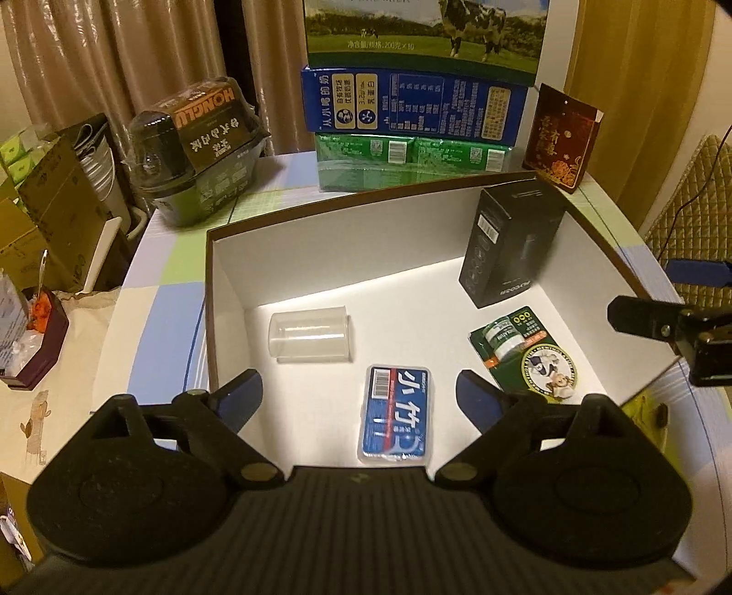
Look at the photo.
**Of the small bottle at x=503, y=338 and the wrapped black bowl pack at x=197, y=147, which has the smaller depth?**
It's the small bottle.

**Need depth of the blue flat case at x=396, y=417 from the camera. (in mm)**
255mm, roughly.

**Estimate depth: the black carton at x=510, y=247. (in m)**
Depth: 0.286m.

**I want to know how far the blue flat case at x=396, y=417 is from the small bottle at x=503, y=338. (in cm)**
Just about 12.7cm.

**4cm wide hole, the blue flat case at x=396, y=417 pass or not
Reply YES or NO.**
NO

